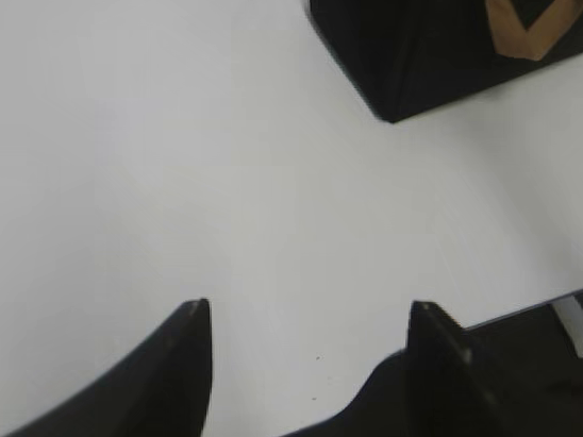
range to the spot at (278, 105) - 42.5 cm
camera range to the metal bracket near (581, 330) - 35.9 cm
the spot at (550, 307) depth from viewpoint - 36.5 cm
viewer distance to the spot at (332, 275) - 35.9 cm
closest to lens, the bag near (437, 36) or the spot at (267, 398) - the spot at (267, 398)
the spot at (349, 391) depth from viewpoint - 32.5 cm
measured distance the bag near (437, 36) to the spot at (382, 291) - 18.7 cm
